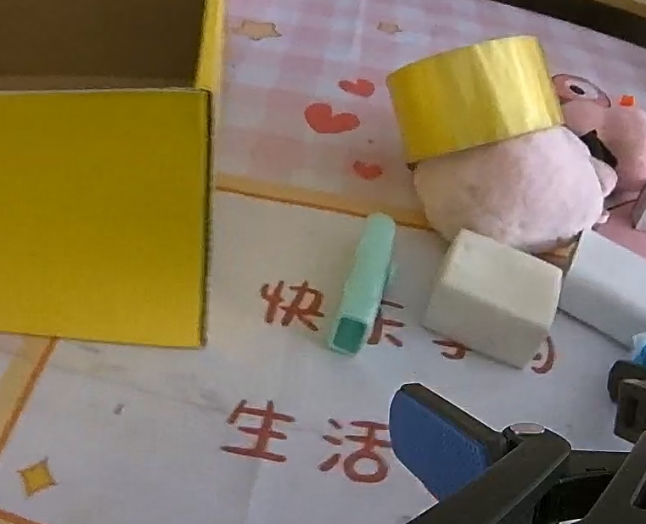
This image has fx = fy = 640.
> Which has the larger distance to the camera, pixel x=622, y=103 or pixel x=592, y=216?
Pixel x=622, y=103
> Locate the mint green clip with one point. (Use unknown if it's out of view.)
x=362, y=286
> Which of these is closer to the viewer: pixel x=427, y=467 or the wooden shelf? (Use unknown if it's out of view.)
unknown
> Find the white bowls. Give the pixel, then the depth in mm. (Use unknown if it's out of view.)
unknown
> Point to a cream block. (Use unknown if it's out of view.)
x=496, y=298
